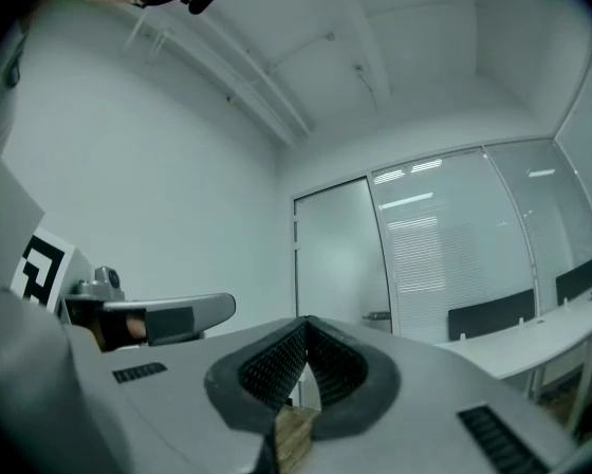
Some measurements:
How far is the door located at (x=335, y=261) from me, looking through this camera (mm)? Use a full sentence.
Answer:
The camera sees the door located at (x=335, y=261) at a depth of 1484 mm.
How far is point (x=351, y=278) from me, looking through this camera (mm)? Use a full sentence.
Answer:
The camera sees point (x=351, y=278) at a depth of 1374 mm.
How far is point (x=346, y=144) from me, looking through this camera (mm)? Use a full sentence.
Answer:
The camera sees point (x=346, y=144) at a depth of 1708 mm.
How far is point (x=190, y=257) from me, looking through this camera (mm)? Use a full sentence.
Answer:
The camera sees point (x=190, y=257) at a depth of 1043 mm.
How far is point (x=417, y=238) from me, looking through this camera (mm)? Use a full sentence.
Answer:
The camera sees point (x=417, y=238) at a depth of 1131 mm.
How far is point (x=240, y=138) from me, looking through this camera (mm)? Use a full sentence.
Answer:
The camera sees point (x=240, y=138) at a depth of 1655 mm.
